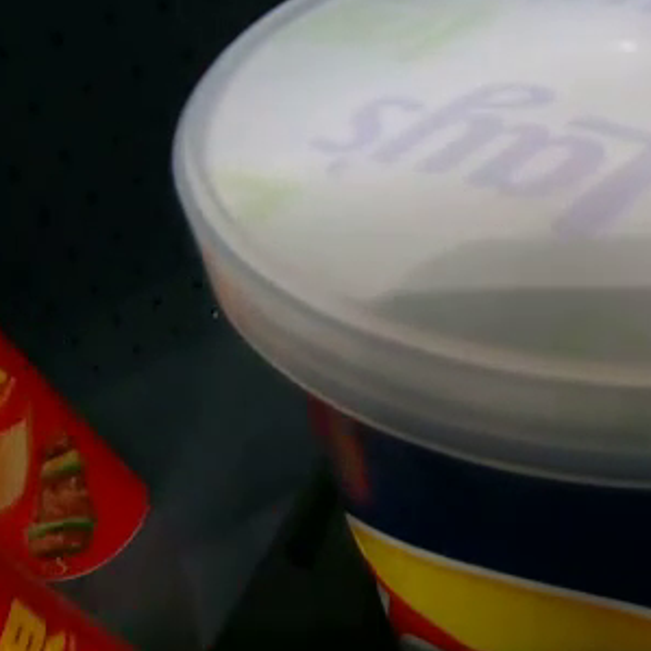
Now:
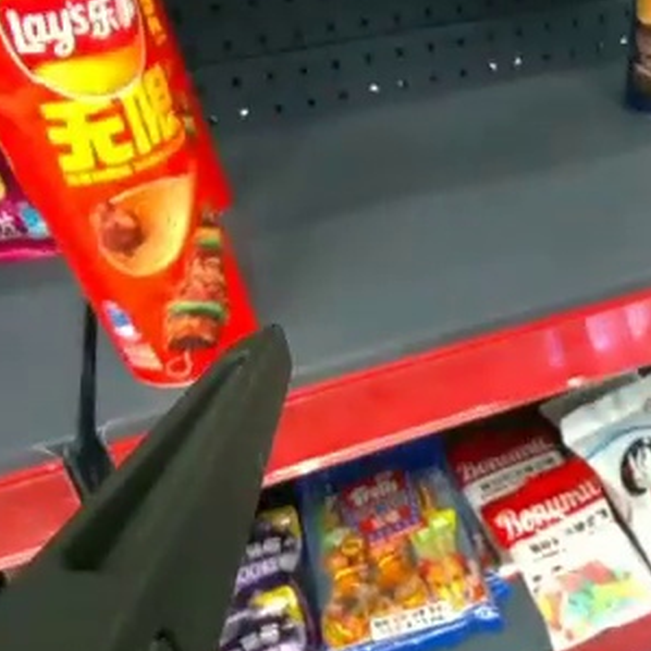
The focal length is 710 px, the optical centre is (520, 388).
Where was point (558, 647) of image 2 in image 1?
out of view
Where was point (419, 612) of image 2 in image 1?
out of view
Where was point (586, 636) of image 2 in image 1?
out of view
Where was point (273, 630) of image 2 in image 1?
out of view
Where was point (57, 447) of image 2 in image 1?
out of view
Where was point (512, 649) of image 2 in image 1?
out of view
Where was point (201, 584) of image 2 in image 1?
on the gripper
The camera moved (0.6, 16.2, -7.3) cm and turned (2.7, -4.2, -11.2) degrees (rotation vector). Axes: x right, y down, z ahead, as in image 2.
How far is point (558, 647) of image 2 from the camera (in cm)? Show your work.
Same point in image 1: out of view, so can't triangulate
Depth by eye: about 65.4 cm
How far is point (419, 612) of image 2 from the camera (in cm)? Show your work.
Same point in image 1: out of view, so can't triangulate
Depth by eye: about 64.8 cm
